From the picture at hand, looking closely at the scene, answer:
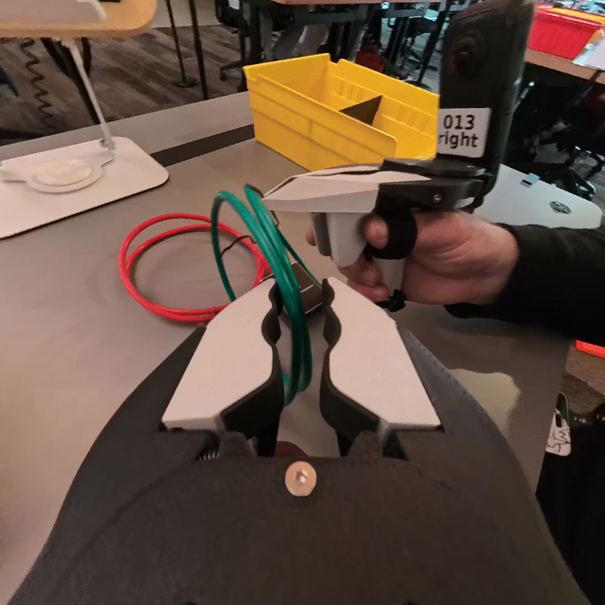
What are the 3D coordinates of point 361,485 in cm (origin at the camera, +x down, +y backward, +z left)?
(3.4, -4.8, -1.1)

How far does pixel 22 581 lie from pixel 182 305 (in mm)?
199

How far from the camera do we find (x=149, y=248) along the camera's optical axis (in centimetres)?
30.0

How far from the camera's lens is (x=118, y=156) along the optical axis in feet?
1.282

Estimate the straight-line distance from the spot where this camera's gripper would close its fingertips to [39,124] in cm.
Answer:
272.2

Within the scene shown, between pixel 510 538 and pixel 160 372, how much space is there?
8.7 centimetres

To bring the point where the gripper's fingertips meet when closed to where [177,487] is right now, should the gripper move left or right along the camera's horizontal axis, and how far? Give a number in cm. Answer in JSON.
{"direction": "left", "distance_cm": 2.4}

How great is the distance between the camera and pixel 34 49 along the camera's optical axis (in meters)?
2.512

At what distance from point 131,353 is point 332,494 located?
0.794 feet

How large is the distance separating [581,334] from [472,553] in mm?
338

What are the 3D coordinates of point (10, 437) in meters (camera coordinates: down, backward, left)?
(0.098, -0.184, 0.212)

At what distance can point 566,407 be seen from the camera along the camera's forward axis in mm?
264

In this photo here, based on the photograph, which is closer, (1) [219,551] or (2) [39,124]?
(1) [219,551]

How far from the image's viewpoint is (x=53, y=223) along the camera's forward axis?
305mm

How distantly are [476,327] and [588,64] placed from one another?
1580mm

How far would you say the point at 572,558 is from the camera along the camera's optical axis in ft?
0.603

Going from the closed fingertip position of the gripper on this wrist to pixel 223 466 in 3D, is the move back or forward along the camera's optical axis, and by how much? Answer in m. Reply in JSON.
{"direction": "back", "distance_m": 0.092}

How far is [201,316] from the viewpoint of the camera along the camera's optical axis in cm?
24.6

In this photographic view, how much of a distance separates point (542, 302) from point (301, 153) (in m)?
0.383

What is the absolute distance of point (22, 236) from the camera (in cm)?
28.9

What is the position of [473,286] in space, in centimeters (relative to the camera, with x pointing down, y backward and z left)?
(-1.3, -21.8, -14.7)

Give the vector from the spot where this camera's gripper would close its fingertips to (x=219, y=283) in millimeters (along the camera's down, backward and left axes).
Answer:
(-11, -140, 93)

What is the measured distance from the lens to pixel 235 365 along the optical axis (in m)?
0.077

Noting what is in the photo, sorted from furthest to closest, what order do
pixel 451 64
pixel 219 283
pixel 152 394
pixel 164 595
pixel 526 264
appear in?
pixel 219 283
pixel 526 264
pixel 451 64
pixel 152 394
pixel 164 595

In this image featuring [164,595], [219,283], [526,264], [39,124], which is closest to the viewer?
[164,595]

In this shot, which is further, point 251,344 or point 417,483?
point 251,344

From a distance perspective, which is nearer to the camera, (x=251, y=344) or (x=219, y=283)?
(x=251, y=344)
